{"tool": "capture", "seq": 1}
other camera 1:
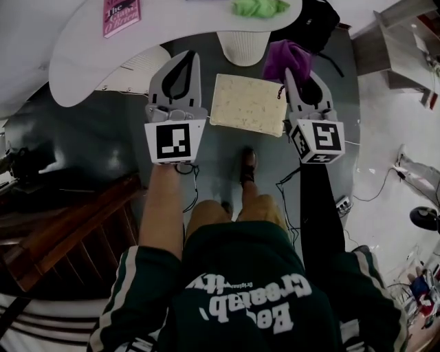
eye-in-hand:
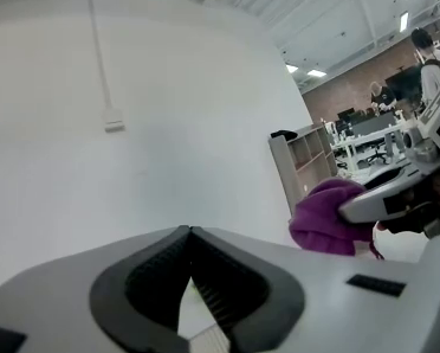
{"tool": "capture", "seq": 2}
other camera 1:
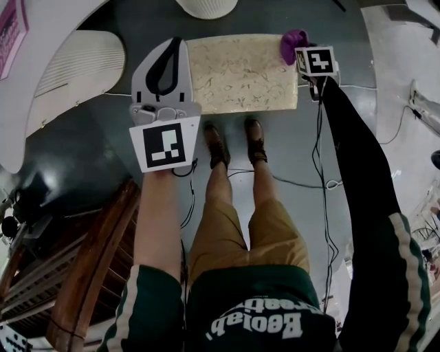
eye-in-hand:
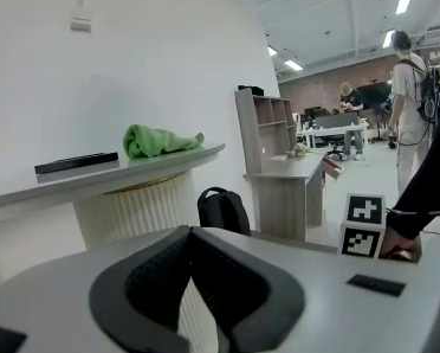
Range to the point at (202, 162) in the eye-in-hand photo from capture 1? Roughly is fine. 88 centimetres
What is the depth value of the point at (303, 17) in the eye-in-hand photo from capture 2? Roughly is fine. 231 centimetres
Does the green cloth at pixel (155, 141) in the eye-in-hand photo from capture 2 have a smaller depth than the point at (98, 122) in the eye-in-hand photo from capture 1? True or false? true
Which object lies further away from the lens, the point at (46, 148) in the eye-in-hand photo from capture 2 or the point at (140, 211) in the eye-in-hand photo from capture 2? the point at (46, 148) in the eye-in-hand photo from capture 2
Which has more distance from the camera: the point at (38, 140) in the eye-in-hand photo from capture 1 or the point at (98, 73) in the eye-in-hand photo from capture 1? the point at (98, 73) in the eye-in-hand photo from capture 1
